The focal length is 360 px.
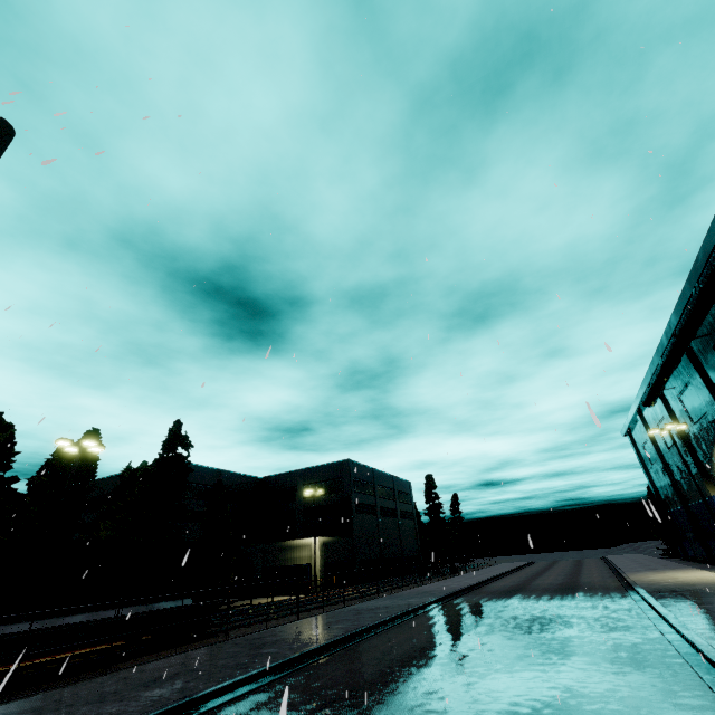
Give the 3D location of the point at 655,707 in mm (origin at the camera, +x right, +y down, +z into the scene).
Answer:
(5761, 6777, 6918)

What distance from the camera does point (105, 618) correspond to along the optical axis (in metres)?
13.4

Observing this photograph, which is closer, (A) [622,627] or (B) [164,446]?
(A) [622,627]

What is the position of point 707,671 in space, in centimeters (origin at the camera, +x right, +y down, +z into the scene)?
(806, 724, 823)

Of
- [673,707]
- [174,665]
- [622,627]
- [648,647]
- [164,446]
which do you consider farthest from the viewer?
[164,446]

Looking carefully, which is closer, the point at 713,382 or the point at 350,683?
the point at 350,683

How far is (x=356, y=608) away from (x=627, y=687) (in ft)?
59.4

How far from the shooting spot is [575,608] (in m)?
17.9

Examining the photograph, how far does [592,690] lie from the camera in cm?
793

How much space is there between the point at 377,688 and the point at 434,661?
2782 mm

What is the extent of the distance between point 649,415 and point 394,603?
35.5 meters

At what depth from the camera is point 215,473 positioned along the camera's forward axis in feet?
162

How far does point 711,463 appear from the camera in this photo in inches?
1130

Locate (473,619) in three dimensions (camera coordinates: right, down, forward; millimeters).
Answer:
(5594, 12675, 17297)

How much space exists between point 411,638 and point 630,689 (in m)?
8.68

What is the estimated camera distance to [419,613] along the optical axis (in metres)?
20.0

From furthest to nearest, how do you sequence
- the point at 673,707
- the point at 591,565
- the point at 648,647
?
the point at 591,565, the point at 648,647, the point at 673,707

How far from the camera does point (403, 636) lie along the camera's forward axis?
49.2 feet

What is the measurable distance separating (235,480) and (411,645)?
145 feet

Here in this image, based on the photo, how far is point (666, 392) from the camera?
3300 centimetres

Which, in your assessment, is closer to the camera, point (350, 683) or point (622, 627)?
point (350, 683)

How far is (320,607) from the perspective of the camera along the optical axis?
23922 millimetres

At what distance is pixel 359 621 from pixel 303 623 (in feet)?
10.1
